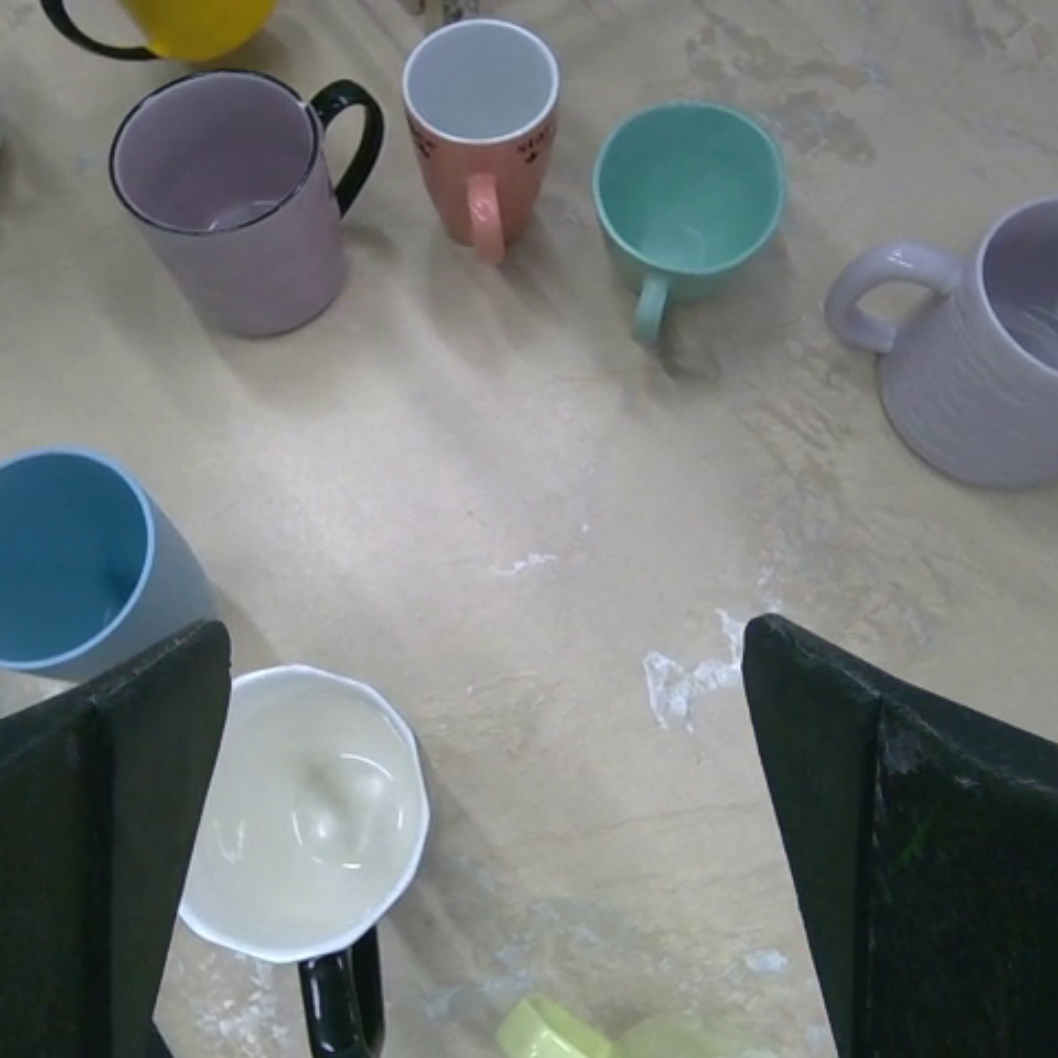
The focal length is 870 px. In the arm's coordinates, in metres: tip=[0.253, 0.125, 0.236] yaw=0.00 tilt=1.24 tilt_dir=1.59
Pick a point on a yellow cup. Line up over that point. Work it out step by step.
Yellow cup: pixel (184, 42)
Spot straight below the gripper: (508, 763)
Error right in the image ≈ -0.165 m
Error up in the image ≈ 0.355 m
Image right, in the arm's axes = (cos(yaw), sin(yaw)) = (cos(0.00), sin(0.00)) = (1.000, 0.000)
Image up, in the arm's axes = (-sin(yaw), cos(yaw)) = (0.000, 1.000)
Move = error right × image right + error up × image up = -0.165 × (1.000, 0.000) + 0.355 × (0.000, 1.000) = (-0.165, 0.355) m
Goal = tip + move = (0.253, 0.125) + (-0.165, 0.355) = (0.088, 0.480) m
Length of the move = √((-0.165)² + 0.355²) = 0.391 m
Lined up already (within 0.02 m)? 0.391 ≥ 0.02, so no
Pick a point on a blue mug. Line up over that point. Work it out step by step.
Blue mug: pixel (62, 571)
Spot straight below the gripper: (508, 763)
Error right in the image ≈ -0.179 m
Error up in the image ≈ 0.070 m
Image right, in the arm's axes = (cos(yaw), sin(yaw)) = (cos(0.00), sin(0.00)) = (1.000, 0.000)
Image up, in the arm's axes = (-sin(yaw), cos(yaw)) = (0.000, 1.000)
Move = error right × image right + error up × image up = -0.179 × (1.000, 0.000) + 0.070 × (0.000, 1.000) = (-0.179, 0.070) m
Goal = tip + move = (0.253, 0.125) + (-0.179, 0.070) = (0.074, 0.195) m
Length of the move = √((-0.179)² + 0.070²) = 0.192 m
Lined up already (within 0.02 m)? 0.192 ≥ 0.02, so no
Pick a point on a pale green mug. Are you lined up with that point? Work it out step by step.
Pale green mug: pixel (688, 175)
Spot straight below the gripper: (508, 763)
Error right in the image ≈ 0.090 m
Error up in the image ≈ 0.274 m
Image right, in the arm's axes = (cos(yaw), sin(yaw)) = (cos(0.00), sin(0.00)) = (1.000, 0.000)
Image up, in the arm's axes = (-sin(yaw), cos(yaw)) = (0.000, 1.000)
Move = error right × image right + error up × image up = 0.090 × (1.000, 0.000) + 0.274 × (0.000, 1.000) = (0.090, 0.274) m
Goal = tip + move = (0.253, 0.125) + (0.090, 0.274) = (0.343, 0.399) m
Length of the move = √(0.090² + 0.274²) = 0.288 m
Lined up (within 0.02 m)? 0.288 ≥ 0.02, so no
